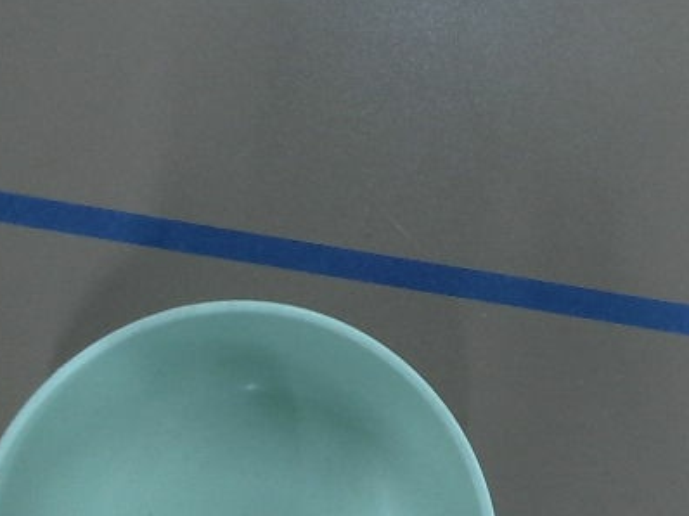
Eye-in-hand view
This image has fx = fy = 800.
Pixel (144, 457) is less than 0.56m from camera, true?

yes

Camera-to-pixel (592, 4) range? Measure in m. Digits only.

0.270

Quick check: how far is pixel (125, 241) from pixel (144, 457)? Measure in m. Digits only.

0.070

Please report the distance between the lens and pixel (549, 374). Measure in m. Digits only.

0.263

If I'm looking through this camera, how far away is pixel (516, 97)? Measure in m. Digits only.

0.268

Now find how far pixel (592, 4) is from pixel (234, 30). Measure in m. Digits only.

0.123

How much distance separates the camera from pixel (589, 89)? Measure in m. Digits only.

0.268

